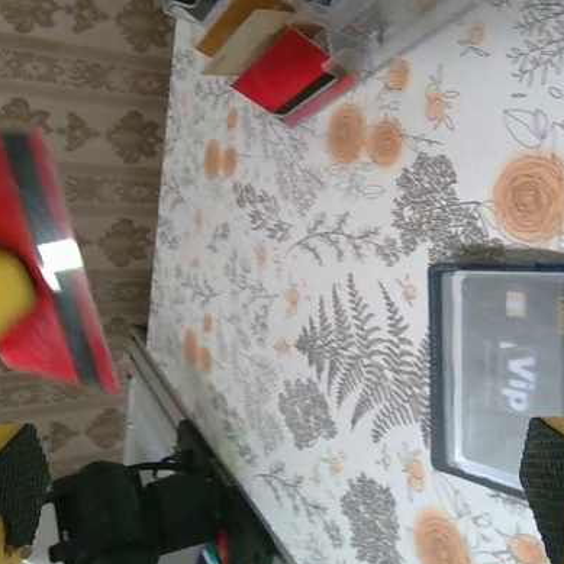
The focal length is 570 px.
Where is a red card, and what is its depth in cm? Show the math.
Position in the image: (292, 64)
Opposite edges: (264, 53), (301, 90)
Apparent span = √((301 − 264)² + (90 − 53)²) = 52 px
Physical span ≈ 3.5 cm
Depth = focal length × physical span / apparent span = 570 × 3.5 / 52 = 38.4 cm
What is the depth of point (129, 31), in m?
0.69
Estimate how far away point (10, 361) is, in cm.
19.5
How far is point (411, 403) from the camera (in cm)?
32.3
